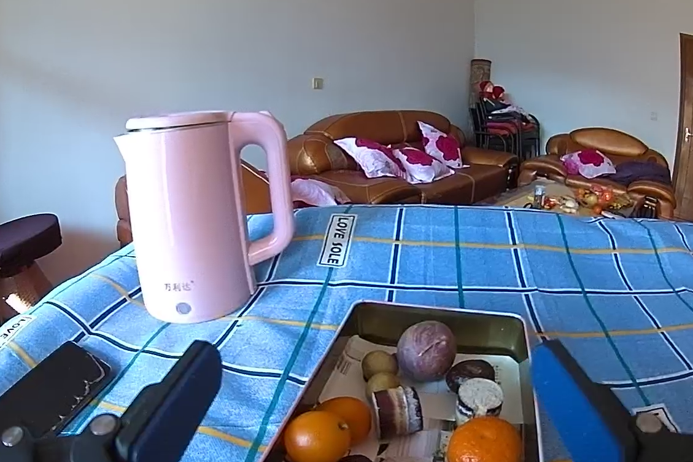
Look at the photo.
In a mirrored, selfie-style preview of this shot, which way from the black phone is the purple fruit at [428, 347]: left or right? Return JSON.
Answer:
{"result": "left"}
If a plate must go to the right of both the black phone and the orange at [485, 446] in the image, which one must it go beside, the orange at [485, 446] or the black phone? Return JSON.
Answer:
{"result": "the orange"}
Sweeping a ruler's edge bottom-to-top across the picture, which object does it meet first, the orange at [485, 446] or the purple fruit at [428, 347]? Return JSON.
Answer:
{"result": "the orange"}
If the robot turned its wrist camera as little as possible so that the dark round fruit at [469, 369] ended up dead centre, would it turn left or right? Return JSON.
Answer:
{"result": "right"}
